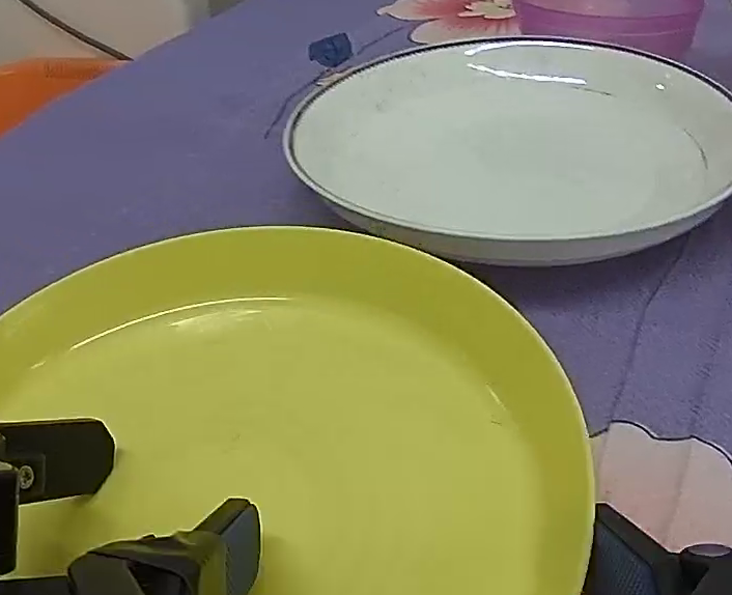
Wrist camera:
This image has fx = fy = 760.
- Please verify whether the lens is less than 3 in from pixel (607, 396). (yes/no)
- No.
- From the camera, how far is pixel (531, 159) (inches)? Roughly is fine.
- Approximately 12 in.
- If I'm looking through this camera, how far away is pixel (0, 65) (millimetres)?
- Estimated at 775 mm.
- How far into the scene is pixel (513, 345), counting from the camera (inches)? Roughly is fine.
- I'd say 6 in.
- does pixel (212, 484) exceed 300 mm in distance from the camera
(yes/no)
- No.
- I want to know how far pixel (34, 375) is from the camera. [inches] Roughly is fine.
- Roughly 7 in from the viewpoint.
